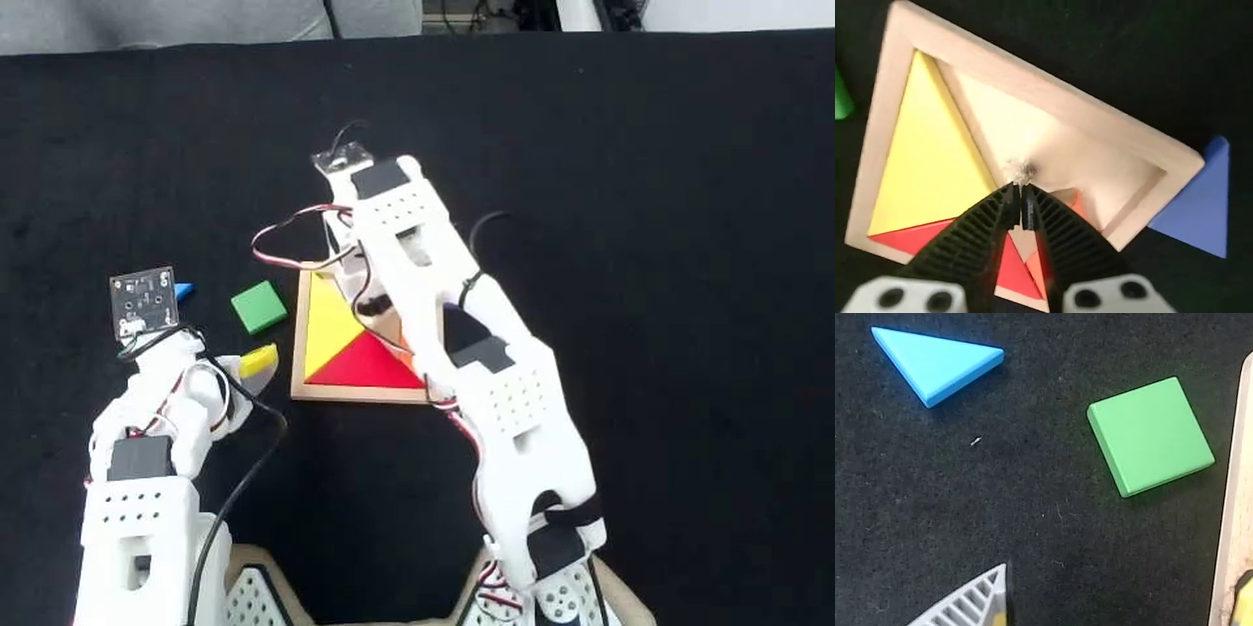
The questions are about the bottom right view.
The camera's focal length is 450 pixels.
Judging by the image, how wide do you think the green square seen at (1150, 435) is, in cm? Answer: 3.6 centimetres.
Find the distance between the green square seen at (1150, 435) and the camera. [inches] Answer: 6.3 inches.
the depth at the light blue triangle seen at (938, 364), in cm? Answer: 15.9 centimetres.
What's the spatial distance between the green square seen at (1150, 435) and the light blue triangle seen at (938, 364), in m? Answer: 0.079 metres.
